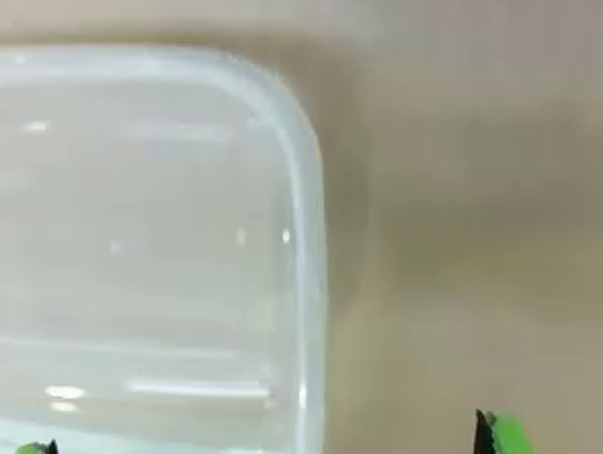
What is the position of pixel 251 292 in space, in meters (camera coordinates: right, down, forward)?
(-0.023, 0.030, 0.343)

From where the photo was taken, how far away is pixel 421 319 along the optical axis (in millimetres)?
337

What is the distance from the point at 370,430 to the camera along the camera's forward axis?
1.186 feet

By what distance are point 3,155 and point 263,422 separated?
185 mm

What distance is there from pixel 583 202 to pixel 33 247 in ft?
0.845

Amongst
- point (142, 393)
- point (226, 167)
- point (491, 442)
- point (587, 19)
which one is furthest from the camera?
point (142, 393)

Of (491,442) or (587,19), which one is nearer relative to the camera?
(491,442)

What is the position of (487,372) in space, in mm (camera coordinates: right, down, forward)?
(89, 68, 342)

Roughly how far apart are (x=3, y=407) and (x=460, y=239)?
266mm

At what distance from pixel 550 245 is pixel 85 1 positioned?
228 millimetres

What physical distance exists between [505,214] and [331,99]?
0.293 feet

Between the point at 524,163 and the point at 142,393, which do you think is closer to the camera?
the point at 524,163

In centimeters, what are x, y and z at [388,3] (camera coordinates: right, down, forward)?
(3.6, -9.0, 29.0)

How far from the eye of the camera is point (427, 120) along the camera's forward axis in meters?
0.305

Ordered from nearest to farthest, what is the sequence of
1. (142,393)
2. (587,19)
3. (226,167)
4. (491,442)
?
(491,442) < (587,19) < (226,167) < (142,393)

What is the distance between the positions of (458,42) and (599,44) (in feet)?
0.194

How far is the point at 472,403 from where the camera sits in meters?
0.349

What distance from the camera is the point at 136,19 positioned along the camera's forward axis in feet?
0.999

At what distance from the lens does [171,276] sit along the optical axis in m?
0.346

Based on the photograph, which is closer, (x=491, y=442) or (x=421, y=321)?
(x=491, y=442)

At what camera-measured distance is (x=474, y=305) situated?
331mm

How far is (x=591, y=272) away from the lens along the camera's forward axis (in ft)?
1.043

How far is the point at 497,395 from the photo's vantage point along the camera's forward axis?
0.346m
